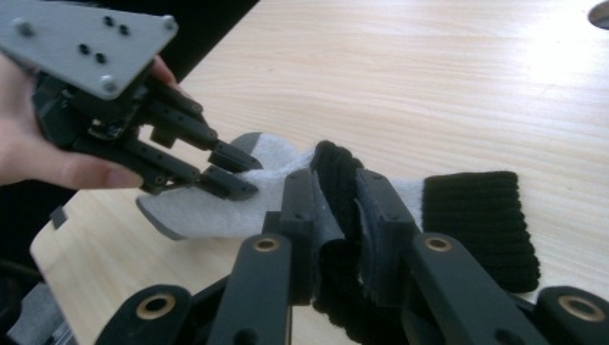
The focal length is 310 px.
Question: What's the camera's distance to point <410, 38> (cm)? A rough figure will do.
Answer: 37

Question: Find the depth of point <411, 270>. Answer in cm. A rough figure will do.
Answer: 7

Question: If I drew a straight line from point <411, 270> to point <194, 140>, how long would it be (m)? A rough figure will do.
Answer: 0.20

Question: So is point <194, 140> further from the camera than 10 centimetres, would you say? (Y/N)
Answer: Y

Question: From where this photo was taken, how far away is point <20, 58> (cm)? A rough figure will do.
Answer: 14

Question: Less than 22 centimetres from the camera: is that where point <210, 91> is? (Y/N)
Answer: N

